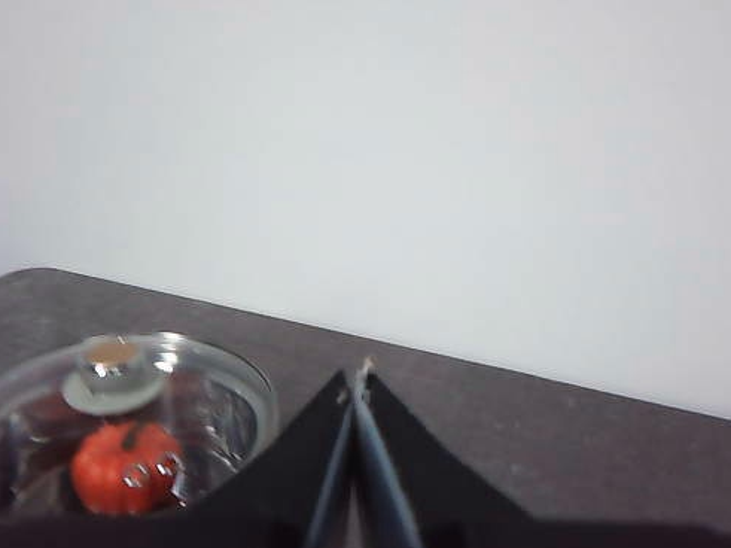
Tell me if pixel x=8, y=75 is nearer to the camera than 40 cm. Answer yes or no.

No

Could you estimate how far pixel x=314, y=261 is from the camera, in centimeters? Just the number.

91.8

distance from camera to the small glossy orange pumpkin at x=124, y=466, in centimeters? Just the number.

50.9

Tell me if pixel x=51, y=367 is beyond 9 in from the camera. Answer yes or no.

Yes

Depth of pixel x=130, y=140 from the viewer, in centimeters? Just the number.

94.9

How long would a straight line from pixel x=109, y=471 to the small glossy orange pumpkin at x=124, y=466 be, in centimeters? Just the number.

1.1

